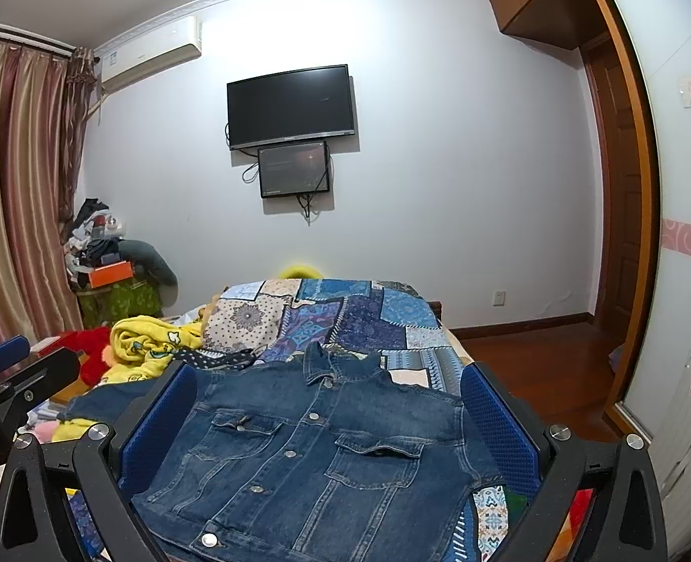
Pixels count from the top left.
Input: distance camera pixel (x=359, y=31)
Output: roughly 1.45 meters
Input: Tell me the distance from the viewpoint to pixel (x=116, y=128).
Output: roughly 1.61 meters
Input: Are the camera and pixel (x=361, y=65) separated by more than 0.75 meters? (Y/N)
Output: Y
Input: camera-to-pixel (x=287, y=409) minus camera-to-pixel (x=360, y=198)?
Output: roughly -1.20 meters
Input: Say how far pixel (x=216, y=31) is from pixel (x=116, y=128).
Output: roughly 0.99 meters
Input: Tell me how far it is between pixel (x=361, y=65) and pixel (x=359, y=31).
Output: roughly 0.26 meters
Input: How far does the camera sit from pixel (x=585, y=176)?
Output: roughly 1.60 meters
